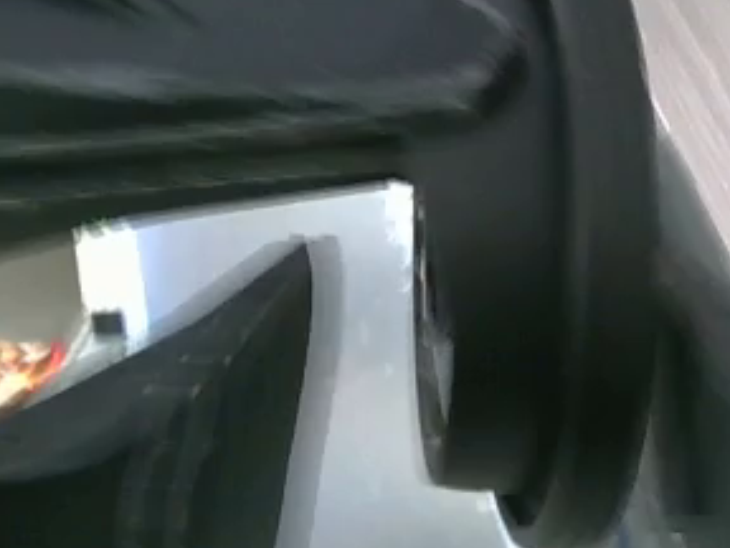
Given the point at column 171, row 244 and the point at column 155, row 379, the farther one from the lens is the point at column 171, row 244.
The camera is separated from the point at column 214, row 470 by 10.5 centimeters.
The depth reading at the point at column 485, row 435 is 12.1 centimeters.
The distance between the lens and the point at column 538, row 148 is 10.9 centimeters.
